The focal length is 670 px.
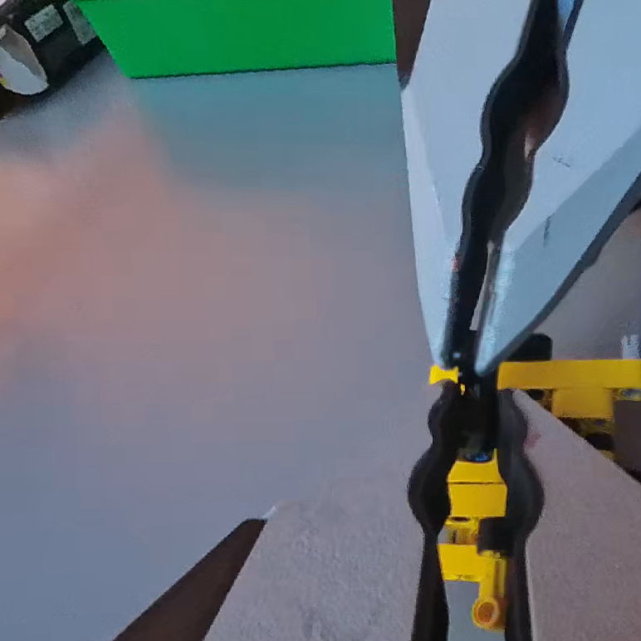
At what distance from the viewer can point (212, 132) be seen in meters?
0.452

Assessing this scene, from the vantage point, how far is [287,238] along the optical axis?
34.9 centimetres

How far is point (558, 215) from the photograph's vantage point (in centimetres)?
13.6

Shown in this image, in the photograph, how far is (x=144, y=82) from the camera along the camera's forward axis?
1.744ft

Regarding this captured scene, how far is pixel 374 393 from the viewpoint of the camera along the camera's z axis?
25.6cm

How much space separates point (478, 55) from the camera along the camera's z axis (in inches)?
6.24

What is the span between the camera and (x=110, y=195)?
430mm
